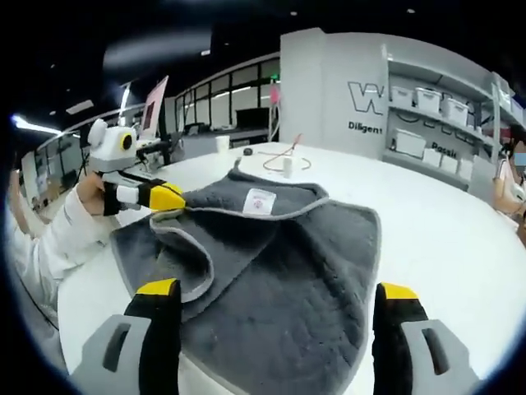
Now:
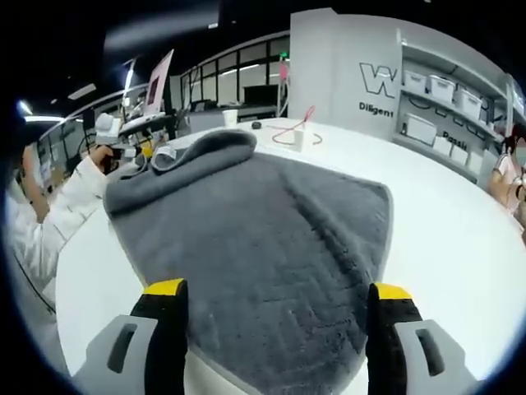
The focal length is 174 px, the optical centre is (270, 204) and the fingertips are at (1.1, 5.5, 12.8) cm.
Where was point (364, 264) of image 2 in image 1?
[353, 287]
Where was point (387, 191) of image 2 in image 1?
[375, 215]
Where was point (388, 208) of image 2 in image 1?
[376, 232]
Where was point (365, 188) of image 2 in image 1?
[354, 214]
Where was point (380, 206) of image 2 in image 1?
[368, 231]
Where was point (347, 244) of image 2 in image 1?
[336, 269]
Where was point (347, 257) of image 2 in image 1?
[336, 282]
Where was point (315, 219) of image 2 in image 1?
[305, 246]
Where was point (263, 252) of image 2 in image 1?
[258, 278]
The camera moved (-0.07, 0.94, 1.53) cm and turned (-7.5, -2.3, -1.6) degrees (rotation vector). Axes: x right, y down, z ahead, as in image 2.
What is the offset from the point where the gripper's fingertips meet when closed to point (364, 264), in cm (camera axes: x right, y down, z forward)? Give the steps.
Same point in image 1: (353, 287)
Lens distortion: too large to triangulate
Estimated depth ≈ 14.6 cm
Right of the camera ≈ 9.2 cm
Down from the camera ≈ 5.9 cm
Offset = (right, down, depth) − fingertips = (9.2, 5.9, 14.6) − (1.1, 5.5, 12.8) = (8.1, 0.4, 1.8) cm
Would closing now pinch that exact spot? no
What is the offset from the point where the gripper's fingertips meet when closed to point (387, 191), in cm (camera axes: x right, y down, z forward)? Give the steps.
Same point in image 1: (375, 215)
Lens distortion: too large to triangulate
Estimated depth ≈ 24.6 cm
Right of the camera ≈ 19.7 cm
Down from the camera ≈ -2.2 cm
Offset = (right, down, depth) − fingertips = (19.7, -2.2, 24.6) − (1.1, 5.5, 12.8) = (18.6, -7.7, 11.8) cm
Would closing now pinch that exact spot? no
